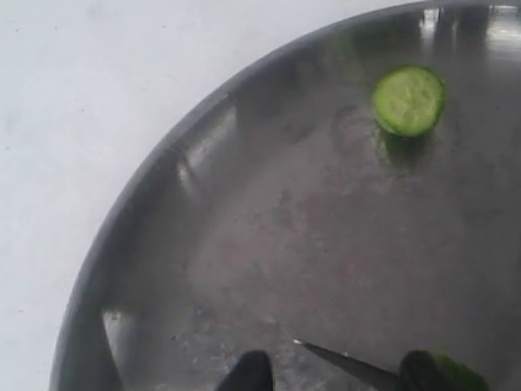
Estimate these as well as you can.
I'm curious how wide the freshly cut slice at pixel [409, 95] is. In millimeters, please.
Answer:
roughly 23 mm
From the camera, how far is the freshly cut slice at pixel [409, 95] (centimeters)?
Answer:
roughly 19.3 cm
